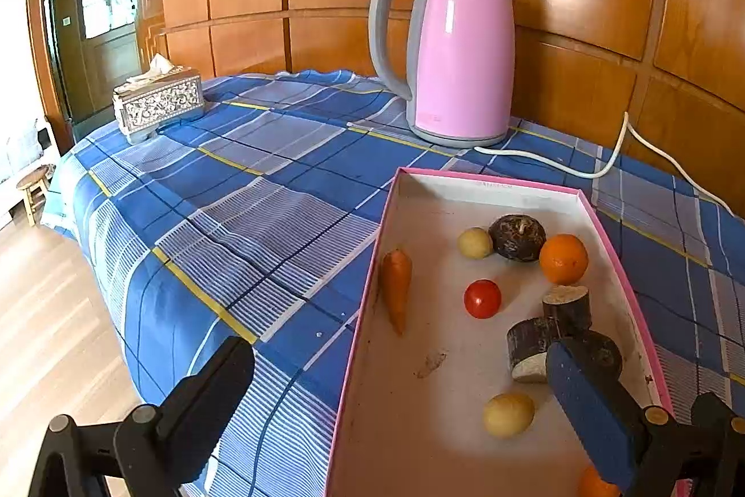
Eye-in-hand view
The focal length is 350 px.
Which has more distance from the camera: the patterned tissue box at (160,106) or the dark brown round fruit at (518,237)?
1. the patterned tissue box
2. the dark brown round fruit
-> 1
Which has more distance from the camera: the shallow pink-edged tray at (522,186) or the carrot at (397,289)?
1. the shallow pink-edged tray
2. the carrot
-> 1
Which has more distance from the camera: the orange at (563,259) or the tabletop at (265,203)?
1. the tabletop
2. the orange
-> 1
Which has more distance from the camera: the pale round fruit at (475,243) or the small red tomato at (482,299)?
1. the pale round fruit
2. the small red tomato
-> 1
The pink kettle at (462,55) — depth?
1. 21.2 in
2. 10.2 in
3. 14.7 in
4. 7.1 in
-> 3
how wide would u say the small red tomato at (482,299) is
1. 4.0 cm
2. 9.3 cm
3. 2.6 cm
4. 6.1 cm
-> 3
